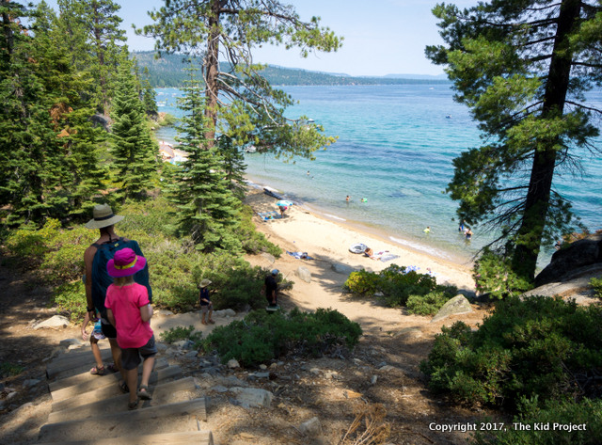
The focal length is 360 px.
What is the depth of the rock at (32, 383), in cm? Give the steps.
Edge pixels: (22, 384), (40, 381)
True size ≈ 24.6 cm
Size in pixels = √((40 − 22)² + (384 − 381)²) = 18 px
Distance = focal length × true size ÷ size in pixels = 360 × 24.6 ÷ 18 = 492.0 cm
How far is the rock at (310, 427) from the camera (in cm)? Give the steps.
Edge pixels: (299, 426), (321, 426)
True size ≈ 23.1 cm
Size in pixels = 321 − 299 = 22 px
Distance = focal length × true size ÷ size in pixels = 360 × 23.1 ÷ 22 = 378.0 cm
